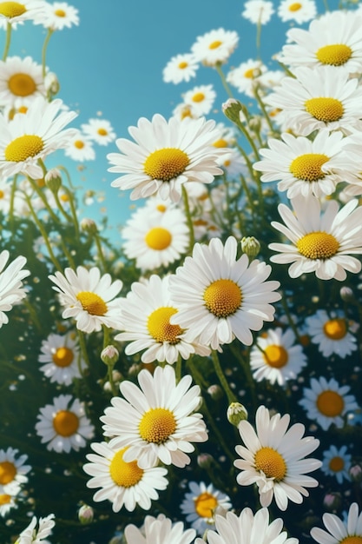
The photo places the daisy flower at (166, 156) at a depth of 34.4 centimeters.
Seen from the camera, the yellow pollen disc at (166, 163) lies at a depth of 34.2 centimeters.
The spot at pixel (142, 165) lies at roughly 34.8 centimeters from the camera.
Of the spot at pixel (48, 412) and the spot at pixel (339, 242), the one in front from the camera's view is the spot at pixel (339, 242).
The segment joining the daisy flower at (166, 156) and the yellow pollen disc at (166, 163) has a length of 0.4 centimeters.
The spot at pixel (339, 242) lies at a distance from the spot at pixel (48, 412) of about 16.8 centimeters.
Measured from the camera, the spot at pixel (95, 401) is 42.0 centimeters away.
